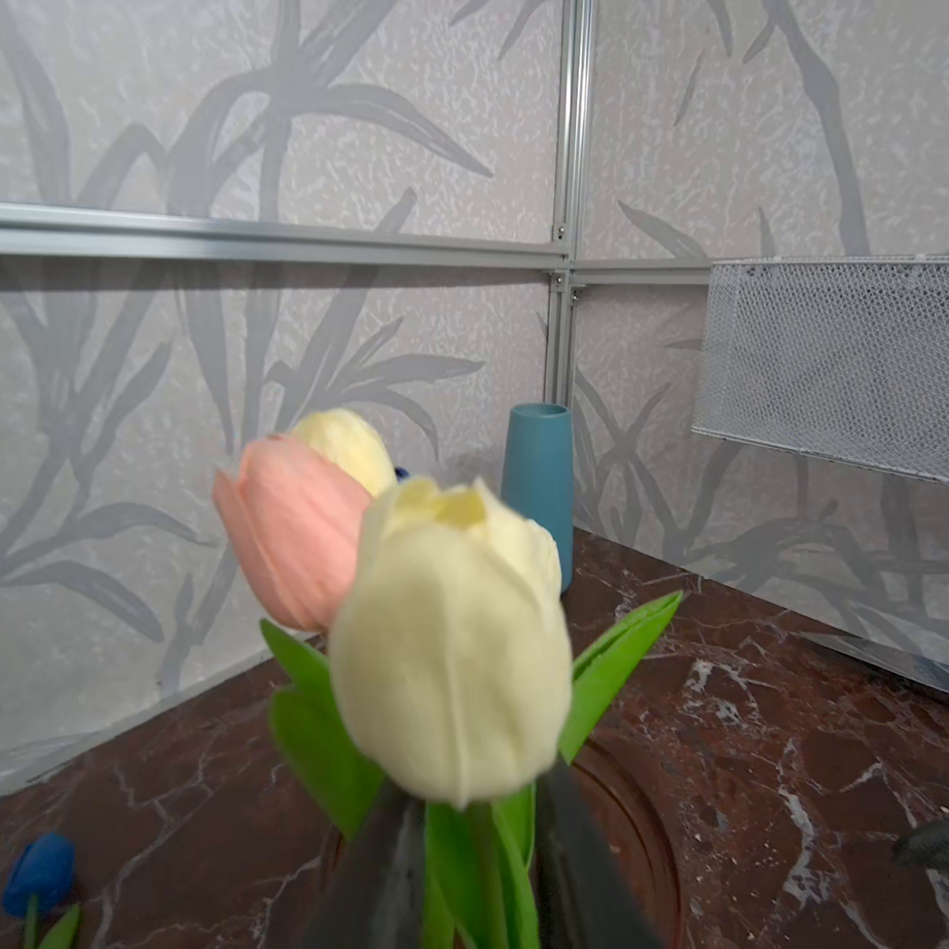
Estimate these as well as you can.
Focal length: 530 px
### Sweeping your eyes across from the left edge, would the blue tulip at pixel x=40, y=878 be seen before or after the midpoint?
before

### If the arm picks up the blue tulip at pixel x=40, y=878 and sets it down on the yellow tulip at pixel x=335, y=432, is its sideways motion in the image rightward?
yes

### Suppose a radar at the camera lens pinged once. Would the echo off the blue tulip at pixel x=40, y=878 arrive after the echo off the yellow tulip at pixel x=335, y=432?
yes

